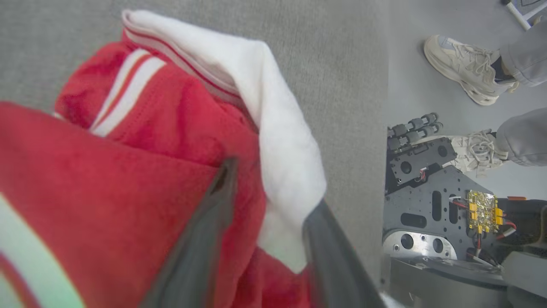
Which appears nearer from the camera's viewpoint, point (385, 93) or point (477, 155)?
point (385, 93)

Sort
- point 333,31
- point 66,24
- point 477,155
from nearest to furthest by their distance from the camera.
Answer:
point 66,24
point 333,31
point 477,155

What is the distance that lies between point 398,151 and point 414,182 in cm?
9.4

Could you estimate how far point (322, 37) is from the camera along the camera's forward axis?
0.17 metres

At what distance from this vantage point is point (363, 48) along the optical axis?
0.18 meters

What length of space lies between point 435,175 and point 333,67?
1.404ft

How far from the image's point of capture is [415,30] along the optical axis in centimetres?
65.8

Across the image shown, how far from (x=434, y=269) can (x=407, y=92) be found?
18.75 inches

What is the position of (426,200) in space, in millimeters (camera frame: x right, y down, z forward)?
(319, 112, 431)

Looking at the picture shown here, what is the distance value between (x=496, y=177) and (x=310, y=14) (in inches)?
28.12

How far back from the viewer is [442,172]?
45.2 cm

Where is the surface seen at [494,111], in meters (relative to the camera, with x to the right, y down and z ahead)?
(0.736, -0.120, 0.669)

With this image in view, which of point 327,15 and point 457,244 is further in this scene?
point 457,244

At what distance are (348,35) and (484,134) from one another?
23.36 inches

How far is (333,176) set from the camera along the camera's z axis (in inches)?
6.01

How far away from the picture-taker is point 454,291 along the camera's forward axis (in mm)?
265

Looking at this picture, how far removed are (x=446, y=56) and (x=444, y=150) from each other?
37.4 cm

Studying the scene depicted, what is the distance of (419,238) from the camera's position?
0.40m

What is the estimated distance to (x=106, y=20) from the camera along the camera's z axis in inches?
5.02

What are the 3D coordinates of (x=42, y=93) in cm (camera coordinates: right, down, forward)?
(-13.1, -3.0, 11.1)

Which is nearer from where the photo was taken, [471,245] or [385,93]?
[385,93]

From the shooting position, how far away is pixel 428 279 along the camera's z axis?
11.86 inches

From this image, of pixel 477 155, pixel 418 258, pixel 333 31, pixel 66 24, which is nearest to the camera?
pixel 66 24
